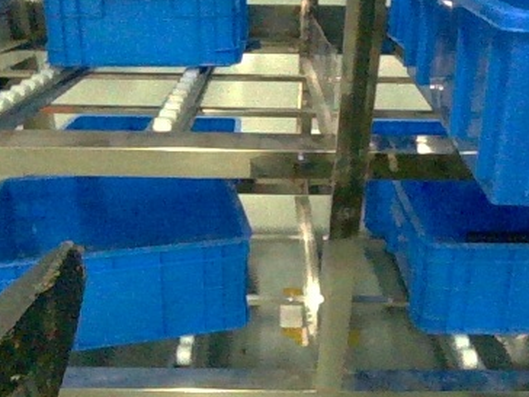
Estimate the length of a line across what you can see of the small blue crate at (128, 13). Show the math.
Actual span ≈ 31.5 cm
Edges: (45, 13), (246, 13)
Apparent span = 246 - 45 = 201 px
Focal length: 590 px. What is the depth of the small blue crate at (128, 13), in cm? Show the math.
Distance = focal length * actual span / apparent span = 590 * 31.5 / 201 = 92.5 cm
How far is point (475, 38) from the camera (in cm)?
54.1
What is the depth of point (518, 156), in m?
0.491
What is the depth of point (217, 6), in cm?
92.6
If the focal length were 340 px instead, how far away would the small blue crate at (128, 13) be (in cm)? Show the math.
Distance = focal length * actual span / apparent span = 340 * 31.5 / 201 = 53.3 cm
